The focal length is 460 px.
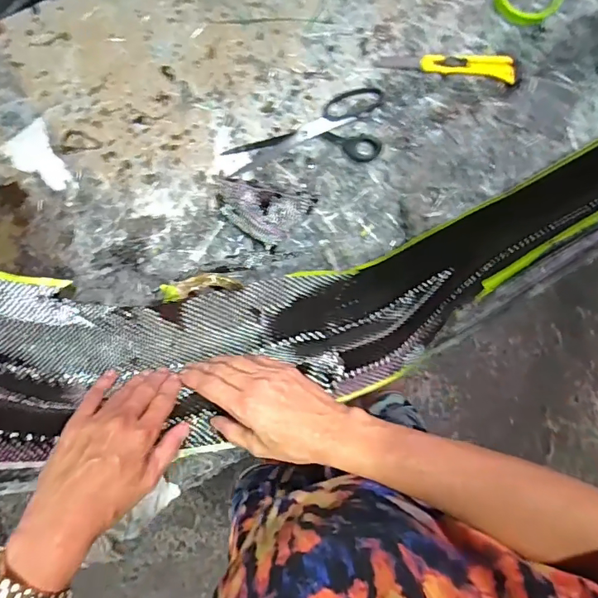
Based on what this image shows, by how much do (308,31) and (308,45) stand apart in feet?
0.065

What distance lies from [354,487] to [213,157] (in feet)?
1.512

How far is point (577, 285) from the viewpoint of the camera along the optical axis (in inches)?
58.68

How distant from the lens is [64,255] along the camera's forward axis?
62.8 cm

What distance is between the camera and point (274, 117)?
25.77 inches

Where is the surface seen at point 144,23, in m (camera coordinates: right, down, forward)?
(-0.213, -0.380, 0.623)

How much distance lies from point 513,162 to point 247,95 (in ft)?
1.295

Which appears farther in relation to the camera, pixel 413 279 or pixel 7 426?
pixel 413 279

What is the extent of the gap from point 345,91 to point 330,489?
1.723 ft

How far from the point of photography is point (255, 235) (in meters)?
0.639

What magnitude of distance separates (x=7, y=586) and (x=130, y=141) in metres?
0.520

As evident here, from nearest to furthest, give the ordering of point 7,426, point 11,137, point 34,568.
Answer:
point 34,568, point 7,426, point 11,137

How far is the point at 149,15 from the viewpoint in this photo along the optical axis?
0.623 metres

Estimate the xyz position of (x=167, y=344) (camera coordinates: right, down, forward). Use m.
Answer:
(-0.138, 0.048, 0.485)

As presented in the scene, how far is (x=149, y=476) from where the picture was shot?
1.270 ft

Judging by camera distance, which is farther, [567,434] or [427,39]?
[567,434]

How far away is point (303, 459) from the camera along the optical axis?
410 millimetres

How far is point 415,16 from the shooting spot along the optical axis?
25.84 inches

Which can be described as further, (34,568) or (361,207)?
(361,207)

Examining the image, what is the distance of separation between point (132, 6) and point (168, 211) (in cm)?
28.5

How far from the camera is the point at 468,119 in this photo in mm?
662

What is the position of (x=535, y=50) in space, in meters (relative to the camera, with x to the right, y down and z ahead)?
(0.349, -0.366, 0.672)

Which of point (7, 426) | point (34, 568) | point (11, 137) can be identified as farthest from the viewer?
point (11, 137)
